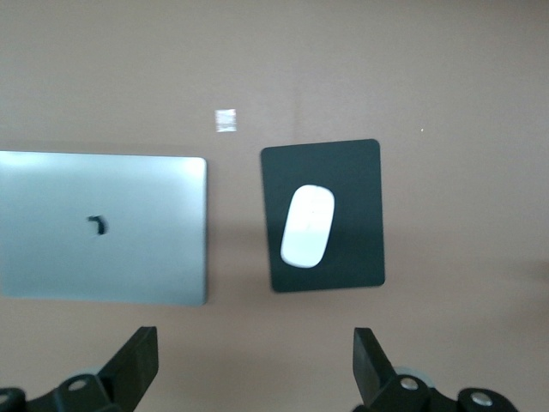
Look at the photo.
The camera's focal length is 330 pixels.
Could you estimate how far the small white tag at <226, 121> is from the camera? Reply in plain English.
The depth of the small white tag at <226, 121> is 17.8 inches.
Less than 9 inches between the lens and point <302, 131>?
No.
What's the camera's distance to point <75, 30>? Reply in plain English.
Relative to the camera, point <75, 30> sits at a depth of 17.4 inches.
